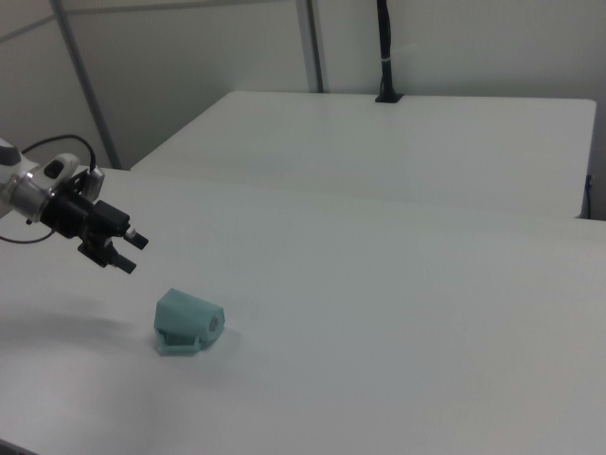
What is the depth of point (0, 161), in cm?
87.2
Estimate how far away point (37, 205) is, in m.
0.952
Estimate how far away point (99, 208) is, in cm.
95.4
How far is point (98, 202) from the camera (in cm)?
95.9
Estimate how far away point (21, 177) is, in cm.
94.8
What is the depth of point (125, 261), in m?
1.049
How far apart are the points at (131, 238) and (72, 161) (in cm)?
16.3
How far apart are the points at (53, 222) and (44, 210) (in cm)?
2.5
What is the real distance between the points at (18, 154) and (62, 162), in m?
0.067
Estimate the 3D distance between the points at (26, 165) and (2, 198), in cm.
6.8
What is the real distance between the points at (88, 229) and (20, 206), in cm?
11.4
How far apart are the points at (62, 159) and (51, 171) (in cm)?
2.7
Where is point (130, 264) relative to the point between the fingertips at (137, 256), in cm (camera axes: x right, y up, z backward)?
-2.3, -1.7, -3.3
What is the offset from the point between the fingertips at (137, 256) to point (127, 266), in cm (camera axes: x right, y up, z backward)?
-2.7, -2.0, -2.8
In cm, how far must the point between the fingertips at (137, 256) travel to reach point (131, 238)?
5.6
